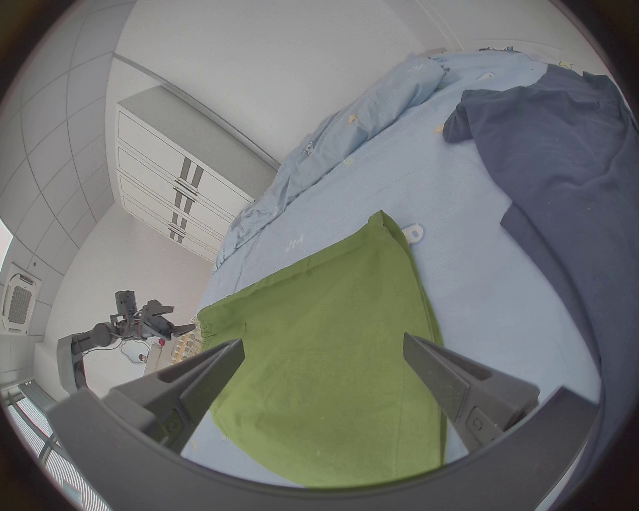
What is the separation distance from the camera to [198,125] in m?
1.04

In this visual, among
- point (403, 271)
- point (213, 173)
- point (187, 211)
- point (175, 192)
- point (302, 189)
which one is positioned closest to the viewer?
point (403, 271)

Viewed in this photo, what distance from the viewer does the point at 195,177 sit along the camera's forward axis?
3.689 feet

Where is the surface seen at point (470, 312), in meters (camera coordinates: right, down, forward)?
(0.105, 0.039, 0.092)

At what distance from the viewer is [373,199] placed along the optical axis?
233mm

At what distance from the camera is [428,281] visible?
126 mm

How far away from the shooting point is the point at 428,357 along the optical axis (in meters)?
0.06

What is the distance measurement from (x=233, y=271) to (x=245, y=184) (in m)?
0.88

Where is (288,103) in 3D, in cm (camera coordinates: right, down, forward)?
(-22.9, -117.5, 104.8)

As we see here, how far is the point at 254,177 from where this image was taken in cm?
132.6

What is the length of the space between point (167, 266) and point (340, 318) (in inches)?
117.30

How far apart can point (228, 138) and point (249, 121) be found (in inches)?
9.51

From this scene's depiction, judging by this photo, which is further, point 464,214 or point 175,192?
point 175,192

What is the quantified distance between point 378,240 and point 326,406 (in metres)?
0.16

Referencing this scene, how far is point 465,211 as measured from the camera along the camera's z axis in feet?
0.41

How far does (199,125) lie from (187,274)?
2.13 meters

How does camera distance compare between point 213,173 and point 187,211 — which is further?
point 187,211

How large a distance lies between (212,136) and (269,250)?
1.40 metres

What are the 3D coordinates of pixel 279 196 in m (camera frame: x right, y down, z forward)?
(-0.132, -0.201, 0.556)

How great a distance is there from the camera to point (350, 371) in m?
0.12

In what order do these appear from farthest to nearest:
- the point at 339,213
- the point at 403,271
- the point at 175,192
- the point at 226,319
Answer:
the point at 175,192 → the point at 226,319 → the point at 339,213 → the point at 403,271

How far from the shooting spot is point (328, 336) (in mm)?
157

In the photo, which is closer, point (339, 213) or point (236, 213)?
point (339, 213)
